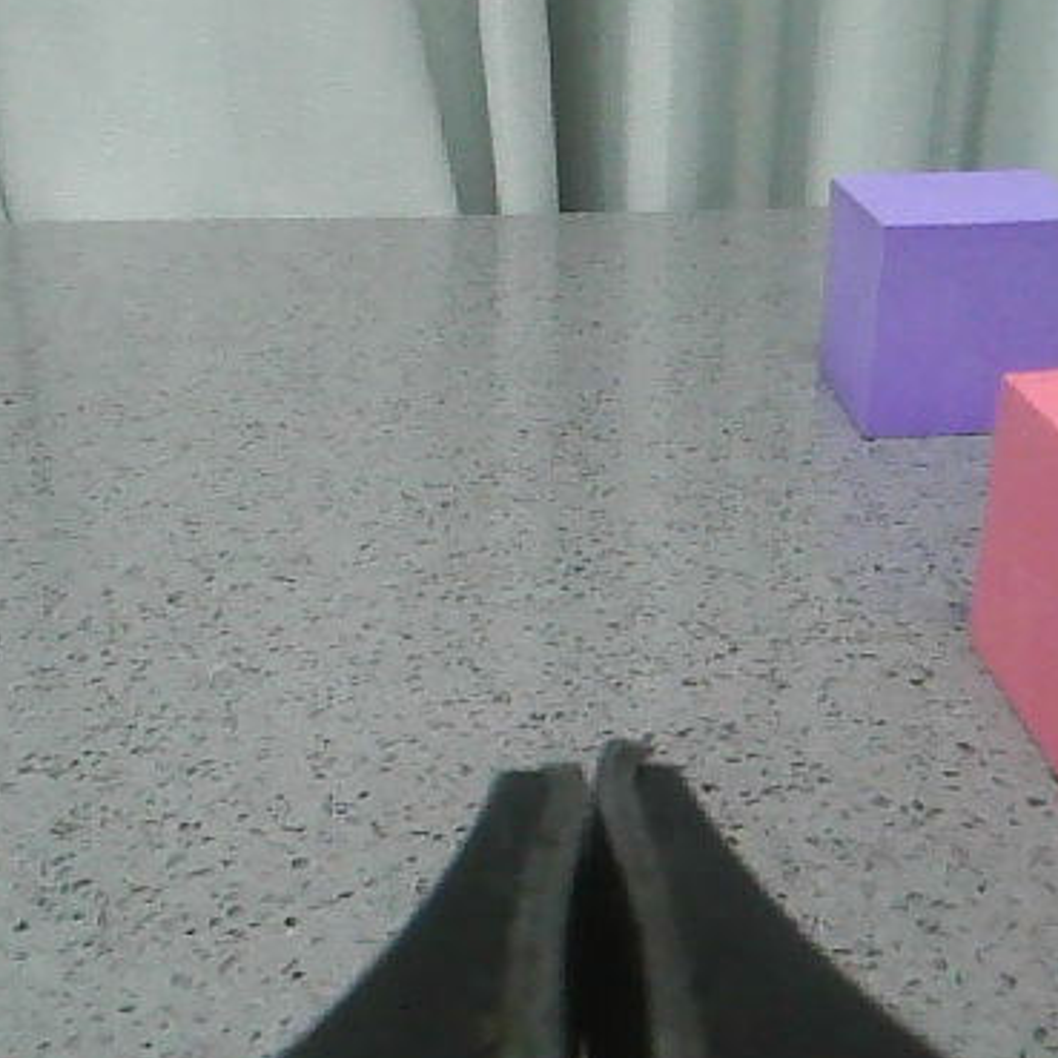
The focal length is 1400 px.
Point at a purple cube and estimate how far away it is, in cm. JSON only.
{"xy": [967, 273], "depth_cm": 36.9}
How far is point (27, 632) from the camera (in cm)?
30.0
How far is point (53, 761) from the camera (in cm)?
25.9
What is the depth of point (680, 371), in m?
0.442
